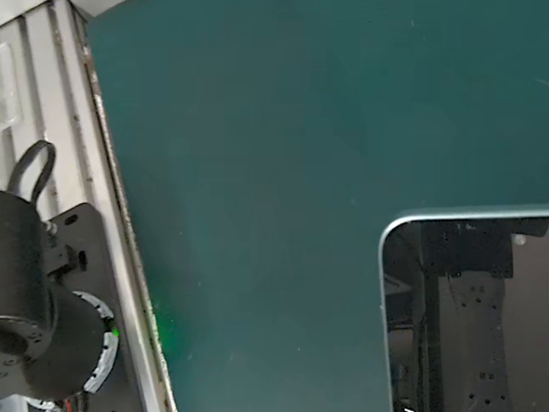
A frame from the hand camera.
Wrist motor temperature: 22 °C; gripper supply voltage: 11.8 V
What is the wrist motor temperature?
The wrist motor temperature is 22 °C.
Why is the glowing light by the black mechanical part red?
The glow beside the black mechanical part is green, not red.
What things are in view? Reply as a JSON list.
["green flat surface", "dark glossy device with rounded corner", "metal rail", "black mechanical part", "black cable loop"]
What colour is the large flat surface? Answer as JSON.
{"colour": "dark teal green"}
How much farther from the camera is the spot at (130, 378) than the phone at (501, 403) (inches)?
6.9 in
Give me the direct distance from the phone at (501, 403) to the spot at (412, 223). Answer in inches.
2.6 in
